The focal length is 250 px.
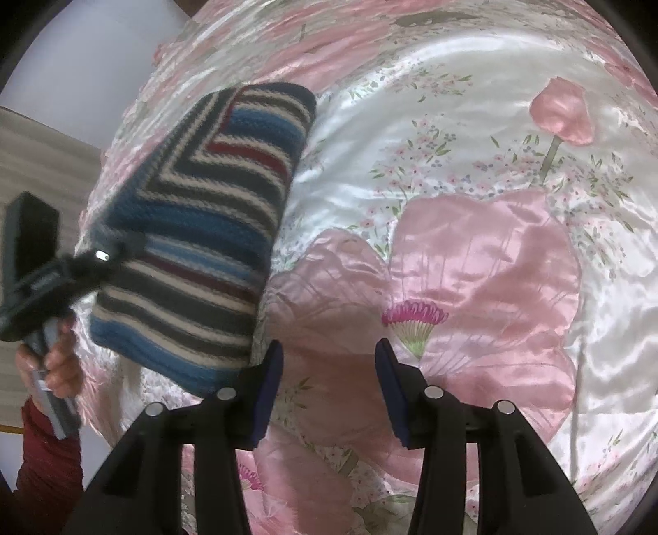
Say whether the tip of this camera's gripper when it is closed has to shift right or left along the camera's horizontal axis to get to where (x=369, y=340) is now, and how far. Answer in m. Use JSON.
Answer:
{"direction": "right", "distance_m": 0.025}

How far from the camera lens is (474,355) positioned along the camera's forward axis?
11.0 cm

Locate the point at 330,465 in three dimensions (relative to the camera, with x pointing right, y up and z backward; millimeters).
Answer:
(3, -125, -139)

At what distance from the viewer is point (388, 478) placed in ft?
0.394

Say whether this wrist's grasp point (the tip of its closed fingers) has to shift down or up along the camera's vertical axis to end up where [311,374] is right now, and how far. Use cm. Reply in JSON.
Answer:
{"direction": "down", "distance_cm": 2.6}

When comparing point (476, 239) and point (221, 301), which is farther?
point (221, 301)

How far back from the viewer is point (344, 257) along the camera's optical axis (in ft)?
0.558

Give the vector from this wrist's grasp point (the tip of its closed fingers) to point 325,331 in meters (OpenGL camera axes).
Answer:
(-0.001, 0.003, -0.035)

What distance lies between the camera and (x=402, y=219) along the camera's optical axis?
0.507 feet

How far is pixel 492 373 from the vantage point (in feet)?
0.327

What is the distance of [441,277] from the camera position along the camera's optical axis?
0.134 metres

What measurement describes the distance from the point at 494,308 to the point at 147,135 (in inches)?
28.29

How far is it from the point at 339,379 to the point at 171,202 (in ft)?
0.560

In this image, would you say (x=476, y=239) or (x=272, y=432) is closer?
(x=476, y=239)

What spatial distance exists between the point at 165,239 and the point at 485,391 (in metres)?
0.219

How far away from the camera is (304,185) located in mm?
206

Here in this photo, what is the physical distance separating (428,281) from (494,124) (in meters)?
0.130

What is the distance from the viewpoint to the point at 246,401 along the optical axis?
7.7cm

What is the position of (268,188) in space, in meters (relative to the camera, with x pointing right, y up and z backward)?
(-0.043, 0.069, -0.176)

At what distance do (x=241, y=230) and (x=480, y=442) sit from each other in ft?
0.574

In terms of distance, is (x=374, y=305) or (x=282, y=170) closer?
(x=374, y=305)

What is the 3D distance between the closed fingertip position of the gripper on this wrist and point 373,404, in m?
0.048

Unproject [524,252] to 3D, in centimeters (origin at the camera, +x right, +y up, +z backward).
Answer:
(10.9, 1.6, -10.7)

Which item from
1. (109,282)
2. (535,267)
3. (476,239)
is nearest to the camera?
(535,267)

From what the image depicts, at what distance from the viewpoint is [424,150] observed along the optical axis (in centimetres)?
15.4

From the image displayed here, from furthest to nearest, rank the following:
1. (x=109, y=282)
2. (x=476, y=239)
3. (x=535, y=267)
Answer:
(x=109, y=282) → (x=476, y=239) → (x=535, y=267)

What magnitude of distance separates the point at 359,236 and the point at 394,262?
0.104 feet
